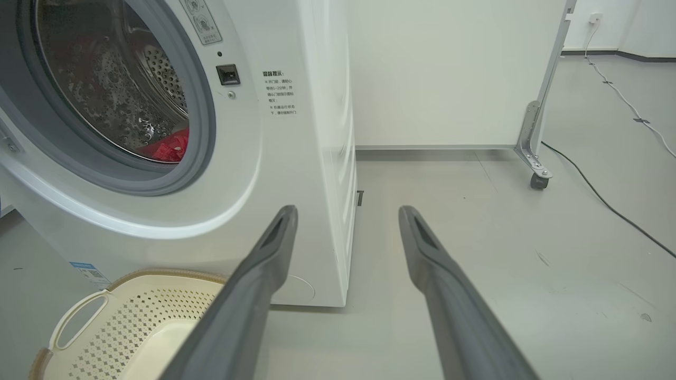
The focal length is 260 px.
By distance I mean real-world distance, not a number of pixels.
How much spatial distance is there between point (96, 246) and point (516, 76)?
3.560 ft

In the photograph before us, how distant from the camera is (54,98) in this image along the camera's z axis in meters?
0.37

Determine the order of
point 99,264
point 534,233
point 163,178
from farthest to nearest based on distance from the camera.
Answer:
point 534,233
point 99,264
point 163,178

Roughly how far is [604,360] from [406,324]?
324 mm

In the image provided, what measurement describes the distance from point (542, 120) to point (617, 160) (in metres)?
0.34

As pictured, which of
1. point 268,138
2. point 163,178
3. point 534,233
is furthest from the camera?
point 534,233

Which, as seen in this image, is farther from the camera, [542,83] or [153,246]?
[542,83]

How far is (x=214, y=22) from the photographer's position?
0.787ft

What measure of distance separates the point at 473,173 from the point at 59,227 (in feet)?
3.43

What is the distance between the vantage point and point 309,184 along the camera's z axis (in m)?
0.33

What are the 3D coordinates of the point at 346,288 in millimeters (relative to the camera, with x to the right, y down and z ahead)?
(19, 151, 498)

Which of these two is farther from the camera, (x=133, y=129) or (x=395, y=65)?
(x=395, y=65)

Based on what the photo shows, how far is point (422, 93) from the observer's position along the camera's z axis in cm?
78.0

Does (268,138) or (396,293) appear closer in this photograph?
(268,138)

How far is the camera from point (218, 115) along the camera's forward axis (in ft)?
0.98

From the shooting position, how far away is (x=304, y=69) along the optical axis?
0.811 ft

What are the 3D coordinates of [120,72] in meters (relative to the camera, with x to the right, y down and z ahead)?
(-0.499, -0.320, 0.579)

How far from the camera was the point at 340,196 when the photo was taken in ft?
1.39

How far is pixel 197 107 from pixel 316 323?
1.367ft

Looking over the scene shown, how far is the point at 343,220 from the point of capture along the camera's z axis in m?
0.47

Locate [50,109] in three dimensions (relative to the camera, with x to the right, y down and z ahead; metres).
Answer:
(-0.427, -0.151, 0.366)

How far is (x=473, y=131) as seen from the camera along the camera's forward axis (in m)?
0.83

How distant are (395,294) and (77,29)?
31.34 inches
